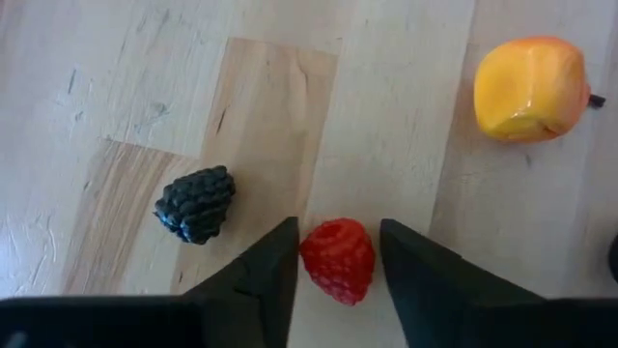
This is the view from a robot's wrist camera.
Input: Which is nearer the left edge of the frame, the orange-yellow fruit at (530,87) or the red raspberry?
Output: the red raspberry
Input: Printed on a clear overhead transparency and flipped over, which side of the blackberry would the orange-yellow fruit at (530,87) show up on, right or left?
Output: left
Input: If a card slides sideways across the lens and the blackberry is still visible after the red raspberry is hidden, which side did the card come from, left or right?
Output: right
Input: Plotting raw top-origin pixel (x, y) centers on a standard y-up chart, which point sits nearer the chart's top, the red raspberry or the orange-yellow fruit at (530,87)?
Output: the red raspberry
